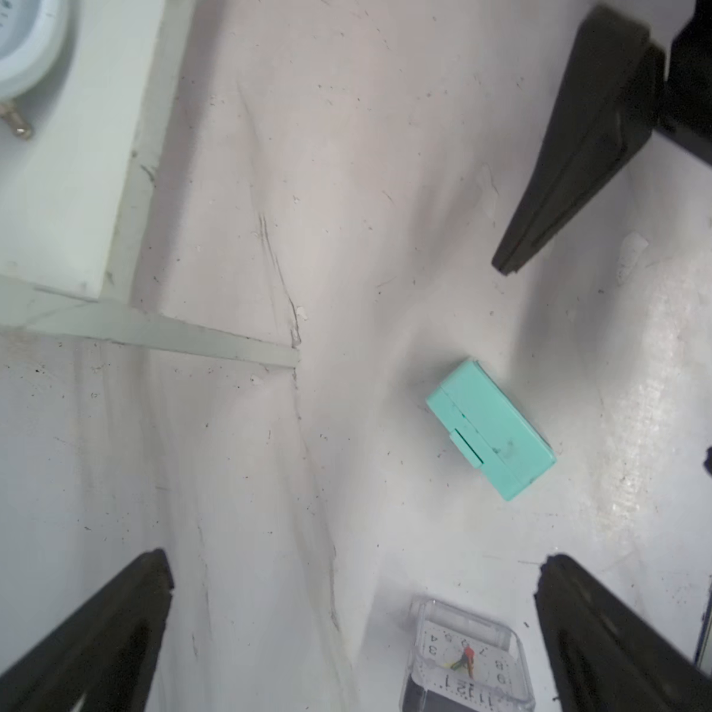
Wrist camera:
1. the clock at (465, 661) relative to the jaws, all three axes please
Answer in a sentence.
Head 0.056 meters to the right, 0.142 meters down and 0.056 meters forward.
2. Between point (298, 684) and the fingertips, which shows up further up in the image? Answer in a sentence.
The fingertips are further up in the image.
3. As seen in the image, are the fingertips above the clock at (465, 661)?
Yes.
